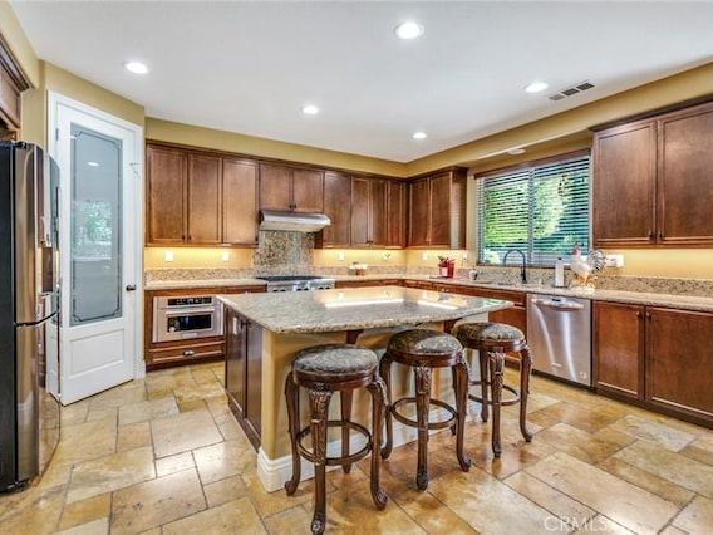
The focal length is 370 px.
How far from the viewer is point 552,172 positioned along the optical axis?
4422mm

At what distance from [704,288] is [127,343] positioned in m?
5.10

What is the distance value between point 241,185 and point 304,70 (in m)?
1.99

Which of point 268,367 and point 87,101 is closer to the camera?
point 268,367

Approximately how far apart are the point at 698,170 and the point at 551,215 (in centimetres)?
152

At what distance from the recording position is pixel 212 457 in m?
2.24

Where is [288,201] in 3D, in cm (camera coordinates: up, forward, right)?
(89, 499, -93)

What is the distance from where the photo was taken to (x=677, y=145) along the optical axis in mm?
3077

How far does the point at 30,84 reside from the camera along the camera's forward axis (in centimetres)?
269

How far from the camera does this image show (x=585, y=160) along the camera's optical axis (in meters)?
4.09

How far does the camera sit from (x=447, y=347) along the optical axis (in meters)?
2.02

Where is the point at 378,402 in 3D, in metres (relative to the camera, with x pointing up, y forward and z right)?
(-0.66, 1.82, 0.10)

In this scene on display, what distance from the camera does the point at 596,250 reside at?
12.4 ft

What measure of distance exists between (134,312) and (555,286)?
170 inches

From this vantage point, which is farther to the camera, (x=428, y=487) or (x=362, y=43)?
(x=362, y=43)

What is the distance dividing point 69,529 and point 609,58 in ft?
14.2

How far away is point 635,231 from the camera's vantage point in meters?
3.34

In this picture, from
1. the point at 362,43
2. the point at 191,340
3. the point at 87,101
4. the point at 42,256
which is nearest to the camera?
the point at 42,256

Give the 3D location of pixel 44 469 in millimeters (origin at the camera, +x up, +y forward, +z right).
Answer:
(-1136, 2051, -1762)

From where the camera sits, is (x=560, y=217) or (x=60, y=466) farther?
(x=560, y=217)

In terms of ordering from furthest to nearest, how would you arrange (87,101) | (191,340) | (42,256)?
(191,340)
(87,101)
(42,256)

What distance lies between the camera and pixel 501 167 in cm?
499

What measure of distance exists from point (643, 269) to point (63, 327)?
5.09m
